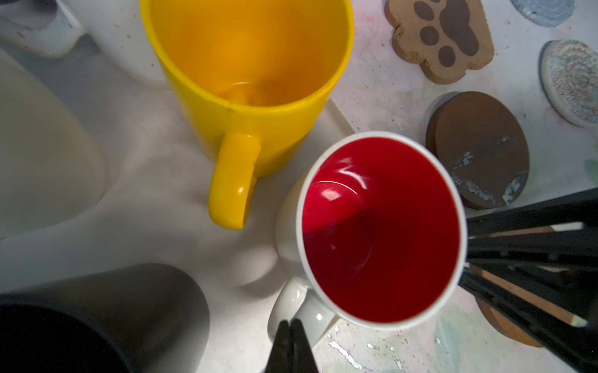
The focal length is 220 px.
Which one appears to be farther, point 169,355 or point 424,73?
point 424,73

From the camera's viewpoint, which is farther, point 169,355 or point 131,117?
point 131,117

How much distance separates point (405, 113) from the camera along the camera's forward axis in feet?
0.72

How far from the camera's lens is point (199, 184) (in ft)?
0.54

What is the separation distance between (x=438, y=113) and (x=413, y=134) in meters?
0.03

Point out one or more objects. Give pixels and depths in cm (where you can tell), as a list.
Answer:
- handle [289, 302]: 12.0 cm
- red-lined mug [381, 232]

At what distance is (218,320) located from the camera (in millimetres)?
151

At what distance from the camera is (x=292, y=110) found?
81 mm

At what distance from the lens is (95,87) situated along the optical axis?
157 mm

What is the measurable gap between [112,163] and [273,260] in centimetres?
13.3

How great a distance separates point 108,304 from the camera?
0.230ft

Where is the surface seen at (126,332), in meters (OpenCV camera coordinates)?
(-0.054, 0.043, 0.065)

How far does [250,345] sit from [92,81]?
0.694ft

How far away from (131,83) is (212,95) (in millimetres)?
136

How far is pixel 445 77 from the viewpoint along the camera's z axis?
232mm

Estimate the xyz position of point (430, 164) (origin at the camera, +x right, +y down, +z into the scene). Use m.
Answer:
(0.059, -0.009, 0.103)

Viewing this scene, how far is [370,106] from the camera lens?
0.21 metres

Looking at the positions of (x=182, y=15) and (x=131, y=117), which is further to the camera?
(x=131, y=117)
